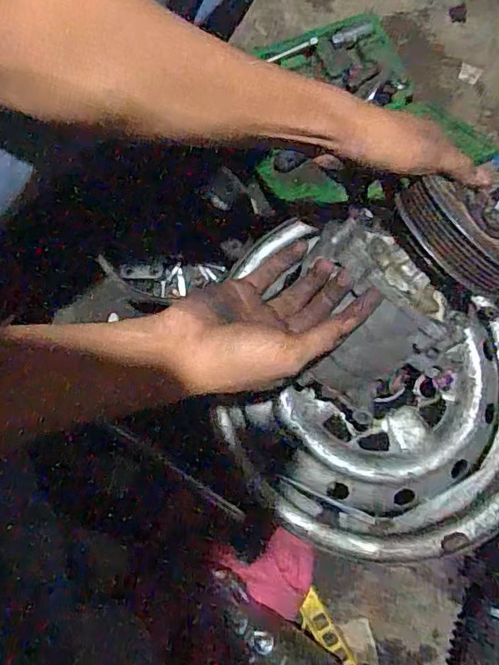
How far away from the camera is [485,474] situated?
0.556 m

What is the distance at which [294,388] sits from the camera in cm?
53.2

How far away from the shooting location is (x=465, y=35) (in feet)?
2.539

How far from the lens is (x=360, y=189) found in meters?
0.404

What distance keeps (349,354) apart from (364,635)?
1.280 feet

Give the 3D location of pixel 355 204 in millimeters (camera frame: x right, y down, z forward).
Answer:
(85, -105, 412)

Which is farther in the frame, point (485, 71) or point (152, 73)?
point (485, 71)

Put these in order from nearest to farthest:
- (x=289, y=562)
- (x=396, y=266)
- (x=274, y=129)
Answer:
(x=274, y=129) < (x=396, y=266) < (x=289, y=562)

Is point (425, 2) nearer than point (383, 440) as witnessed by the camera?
No

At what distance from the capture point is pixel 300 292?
0.415 metres

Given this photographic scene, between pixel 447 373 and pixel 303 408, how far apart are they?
0.153m

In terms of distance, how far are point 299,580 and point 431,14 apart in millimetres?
822

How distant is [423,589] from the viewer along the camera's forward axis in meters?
0.652

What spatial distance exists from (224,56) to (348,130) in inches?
4.20

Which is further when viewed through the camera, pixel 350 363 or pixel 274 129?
pixel 350 363

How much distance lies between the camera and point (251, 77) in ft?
1.062

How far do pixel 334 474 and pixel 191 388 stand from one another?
25.5 cm

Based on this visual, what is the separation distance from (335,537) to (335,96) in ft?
1.284

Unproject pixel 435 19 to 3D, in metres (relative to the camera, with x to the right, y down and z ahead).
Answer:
(0.290, -0.489, 0.773)

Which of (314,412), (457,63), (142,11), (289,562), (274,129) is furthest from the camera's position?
(457,63)

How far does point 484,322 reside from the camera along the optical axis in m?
0.587

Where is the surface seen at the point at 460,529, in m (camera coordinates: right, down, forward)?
(0.201, 0.186, 0.524)

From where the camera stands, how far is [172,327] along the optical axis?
0.331 m
